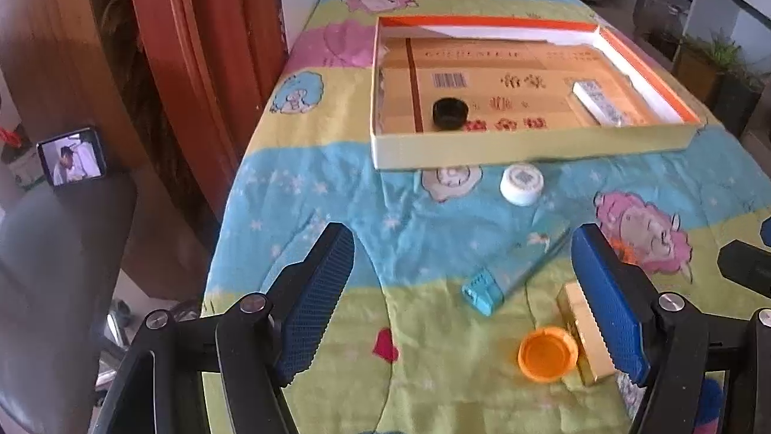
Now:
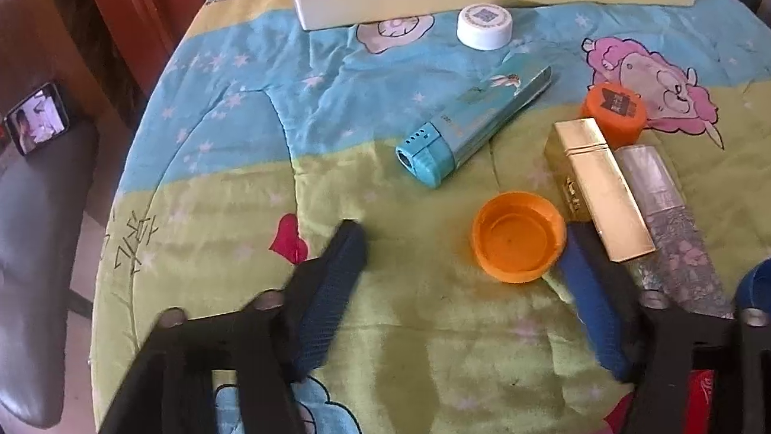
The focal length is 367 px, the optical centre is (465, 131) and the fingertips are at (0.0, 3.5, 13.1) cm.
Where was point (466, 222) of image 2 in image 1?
[512, 341]
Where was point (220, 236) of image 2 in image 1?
[330, 341]
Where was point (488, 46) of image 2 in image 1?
[524, 202]
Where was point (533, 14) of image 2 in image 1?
[558, 171]
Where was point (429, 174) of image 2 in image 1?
[487, 307]
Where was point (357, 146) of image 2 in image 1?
[433, 281]
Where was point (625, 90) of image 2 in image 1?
[622, 241]
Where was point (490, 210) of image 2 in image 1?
[532, 337]
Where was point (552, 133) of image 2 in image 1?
[564, 287]
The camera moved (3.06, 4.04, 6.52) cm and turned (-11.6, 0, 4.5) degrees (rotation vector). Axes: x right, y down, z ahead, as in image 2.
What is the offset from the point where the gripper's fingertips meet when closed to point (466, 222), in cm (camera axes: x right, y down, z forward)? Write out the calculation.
In image 1: (512, 341)
Lens distortion: too large to triangulate
Estimated depth ≈ 12.8 cm
Right of the camera = (x - centre x) · depth / focal length = (466 - 465) · 12.8 / 367 = 0.0 cm
Down from the camera = (y - centre y) · depth / focal length = (222 - 131) · 12.8 / 367 = 3.2 cm
From the fingertips = (right, down, depth) - fingertips = (0.0, 3.2, 12.8) - (0.0, 3.5, 13.1) = (0.0, -0.3, -0.3) cm
Between the fingers? yes
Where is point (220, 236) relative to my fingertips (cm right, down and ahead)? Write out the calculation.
In image 1: (330, 341)
Lens distortion: too large to triangulate
Estimated depth ≈ 11.4 cm
Right of the camera ≈ -9.4 cm
Down from the camera ≈ 4.1 cm
From the fingertips = (right, down, depth) - fingertips = (-9.4, 4.1, 11.4) - (0.0, 3.5, 13.1) = (-9.4, 0.6, -1.7) cm
Between the fingers? no
